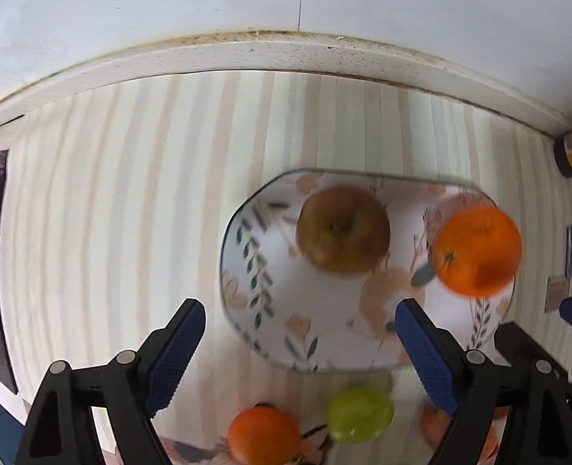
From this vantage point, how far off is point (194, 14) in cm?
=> 16.6
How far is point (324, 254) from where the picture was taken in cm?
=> 16.6
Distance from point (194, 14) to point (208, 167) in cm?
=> 14.4
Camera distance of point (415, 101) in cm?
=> 23.4
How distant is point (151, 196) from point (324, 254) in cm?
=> 16.9
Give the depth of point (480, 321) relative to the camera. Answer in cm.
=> 20.3
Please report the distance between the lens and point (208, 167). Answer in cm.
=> 23.0
